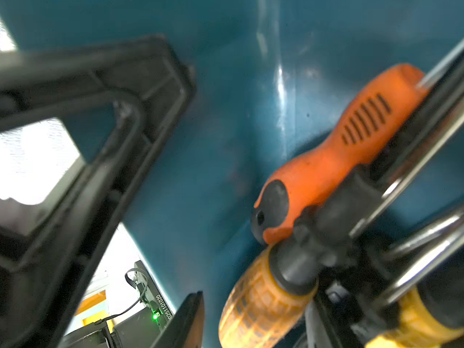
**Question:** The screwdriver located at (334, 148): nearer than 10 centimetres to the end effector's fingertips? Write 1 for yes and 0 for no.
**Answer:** 1

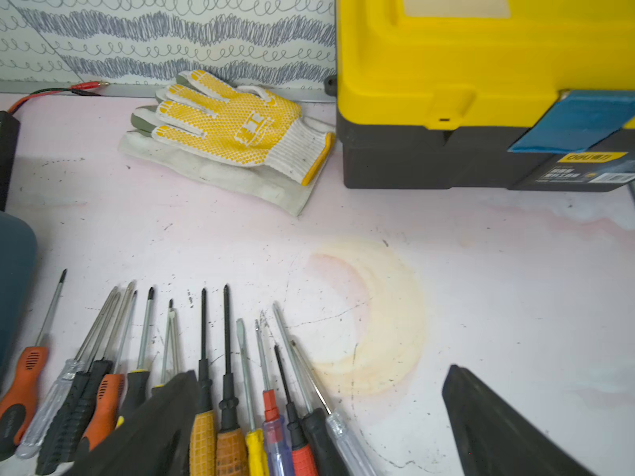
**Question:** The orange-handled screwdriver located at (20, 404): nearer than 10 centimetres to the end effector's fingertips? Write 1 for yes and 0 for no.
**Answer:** 0

